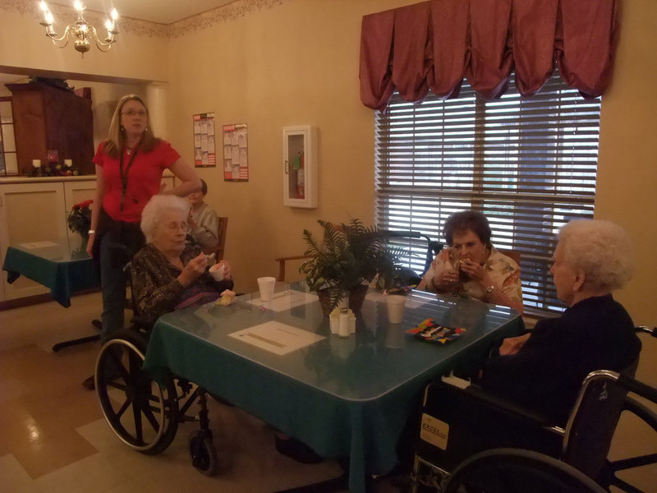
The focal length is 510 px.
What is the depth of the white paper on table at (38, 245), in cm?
353.3
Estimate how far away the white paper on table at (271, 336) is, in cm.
167.3
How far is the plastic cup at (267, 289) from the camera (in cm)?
209.6
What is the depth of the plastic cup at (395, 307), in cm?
180.7
